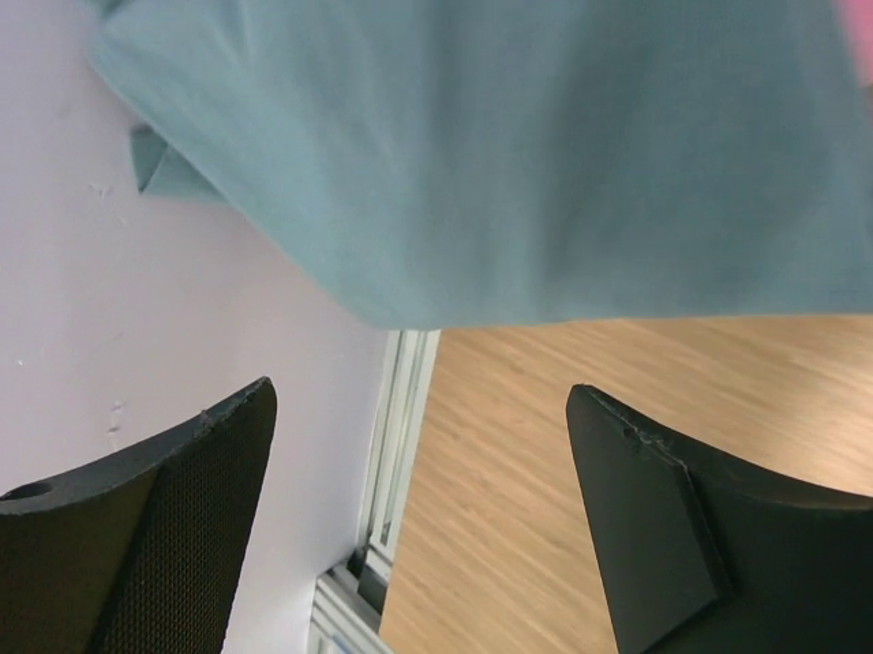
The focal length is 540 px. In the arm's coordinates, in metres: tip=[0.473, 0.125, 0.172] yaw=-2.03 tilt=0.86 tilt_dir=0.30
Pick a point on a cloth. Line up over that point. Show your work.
Cloth: pixel (501, 130)
Going straight down, the gripper lands at: (622, 296)
Gap right in the picture ≈ -0.007 m
Gap up in the picture ≈ 0.072 m
Picture right, in the arm's axes = (cos(yaw), sin(yaw)) = (cos(-2.03), sin(-2.03)) = (-0.443, -0.896)
Picture up, in the arm's axes = (-sin(yaw), cos(yaw)) = (0.896, -0.443)
Move = gap right · picture right + gap up · picture up = -0.007 · (-0.443, -0.896) + 0.072 · (0.896, -0.443) = (0.068, -0.026) m
New position = tip + move = (0.473, 0.125) + (0.068, -0.026) = (0.541, 0.099) m
Length of the move = √(0.068² + (-0.026)²) = 0.073 m
Lined up before moving (within 0.02 m)? 0.073 ≥ 0.02, so no
